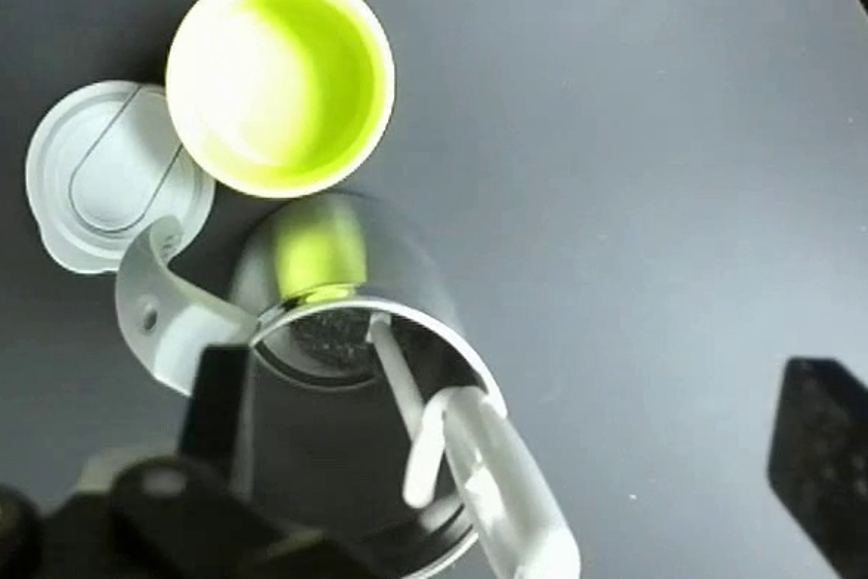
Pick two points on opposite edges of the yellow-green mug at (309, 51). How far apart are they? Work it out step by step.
Real span ≈ 8.3 cm
Endpoints: (171, 49), (391, 53)
Span in pixels = √((391 - 171)² + (53 - 49)²) = 220 px
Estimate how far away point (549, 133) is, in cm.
50.3
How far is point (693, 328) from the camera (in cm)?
52.1
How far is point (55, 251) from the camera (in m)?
0.502
